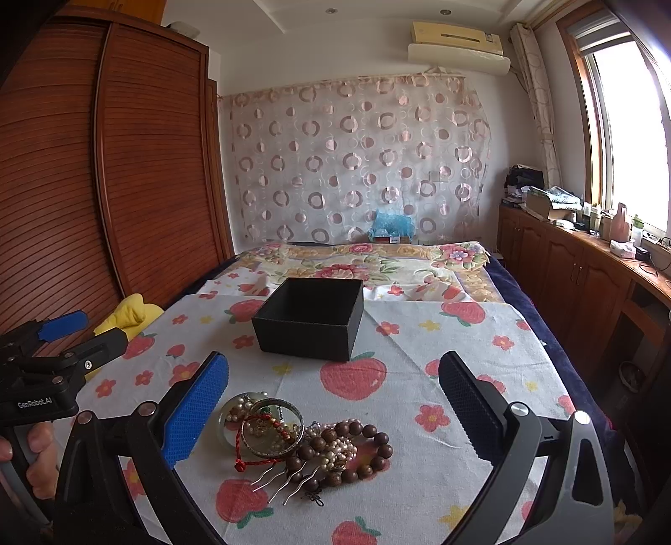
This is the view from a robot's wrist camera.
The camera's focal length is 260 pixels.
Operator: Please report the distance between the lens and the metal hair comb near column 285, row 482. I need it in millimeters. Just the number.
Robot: 161
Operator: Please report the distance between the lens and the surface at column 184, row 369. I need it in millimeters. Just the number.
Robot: 313
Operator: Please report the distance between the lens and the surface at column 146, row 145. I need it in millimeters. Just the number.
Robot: 767
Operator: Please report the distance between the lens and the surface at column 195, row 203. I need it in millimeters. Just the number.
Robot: 1173
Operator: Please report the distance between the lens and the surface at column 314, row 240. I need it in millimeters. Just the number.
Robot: 2314
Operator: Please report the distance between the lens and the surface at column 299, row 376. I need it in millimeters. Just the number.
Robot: 302
